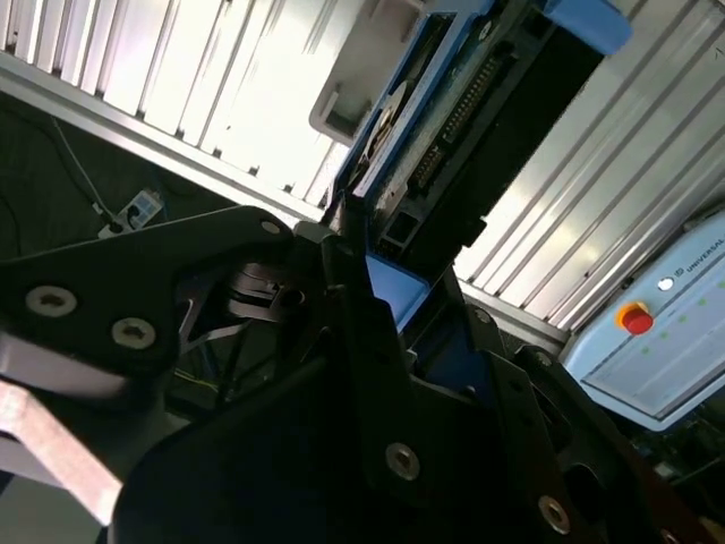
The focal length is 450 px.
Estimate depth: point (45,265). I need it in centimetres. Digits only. 7.0
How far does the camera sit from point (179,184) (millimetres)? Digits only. 1333
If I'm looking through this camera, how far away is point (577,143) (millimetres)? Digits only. 460
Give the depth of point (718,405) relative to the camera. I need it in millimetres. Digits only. 1739
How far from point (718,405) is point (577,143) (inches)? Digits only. 73.3
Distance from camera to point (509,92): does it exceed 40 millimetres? yes
